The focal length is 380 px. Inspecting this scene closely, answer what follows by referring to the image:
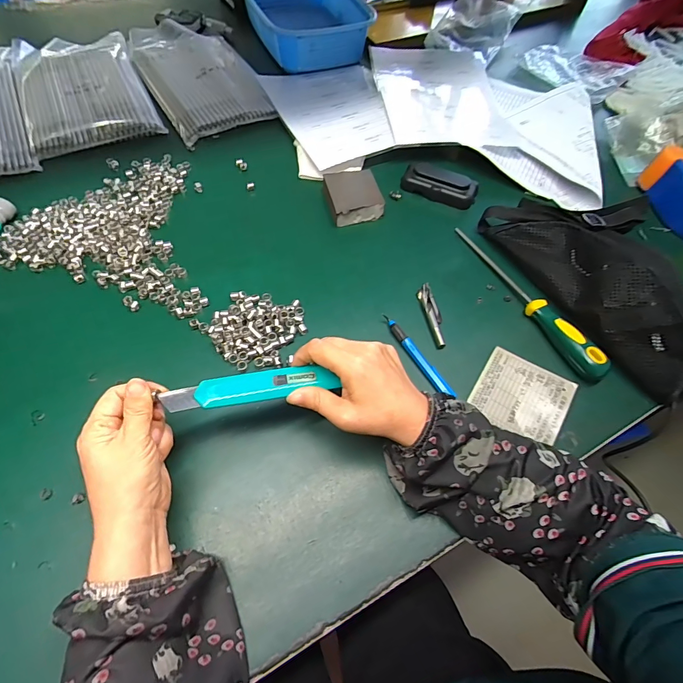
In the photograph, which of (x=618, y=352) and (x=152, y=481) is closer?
(x=152, y=481)

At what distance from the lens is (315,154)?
558mm

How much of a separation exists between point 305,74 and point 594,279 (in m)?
0.660

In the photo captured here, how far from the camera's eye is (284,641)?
28.4cm

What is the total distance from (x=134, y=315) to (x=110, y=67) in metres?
0.527

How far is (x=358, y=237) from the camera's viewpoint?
50.3 centimetres

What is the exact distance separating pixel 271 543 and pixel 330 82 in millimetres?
775

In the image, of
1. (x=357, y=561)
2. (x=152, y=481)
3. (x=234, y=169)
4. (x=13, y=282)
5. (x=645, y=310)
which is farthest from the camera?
(x=234, y=169)

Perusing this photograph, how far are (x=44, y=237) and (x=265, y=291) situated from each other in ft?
0.933

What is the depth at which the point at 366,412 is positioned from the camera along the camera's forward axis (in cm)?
29.0

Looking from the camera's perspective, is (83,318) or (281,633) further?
(83,318)

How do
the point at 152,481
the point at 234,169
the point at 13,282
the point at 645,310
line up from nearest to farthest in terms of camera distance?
the point at 152,481
the point at 645,310
the point at 13,282
the point at 234,169

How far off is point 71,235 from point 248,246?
217 millimetres

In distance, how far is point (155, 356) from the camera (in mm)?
402

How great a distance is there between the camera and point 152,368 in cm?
39.4

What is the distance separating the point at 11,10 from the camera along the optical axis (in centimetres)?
77.1

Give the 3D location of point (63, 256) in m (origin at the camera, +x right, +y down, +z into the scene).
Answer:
(-0.336, -0.103, 0.454)

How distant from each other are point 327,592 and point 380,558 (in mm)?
51

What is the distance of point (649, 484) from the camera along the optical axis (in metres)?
1.000

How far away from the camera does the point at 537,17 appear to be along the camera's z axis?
37.77 inches

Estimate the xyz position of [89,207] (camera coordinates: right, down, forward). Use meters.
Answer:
(-0.333, -0.177, 0.497)

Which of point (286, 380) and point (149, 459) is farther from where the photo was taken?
point (286, 380)

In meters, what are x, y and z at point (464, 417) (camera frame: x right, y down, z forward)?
(0.103, 0.064, 0.316)
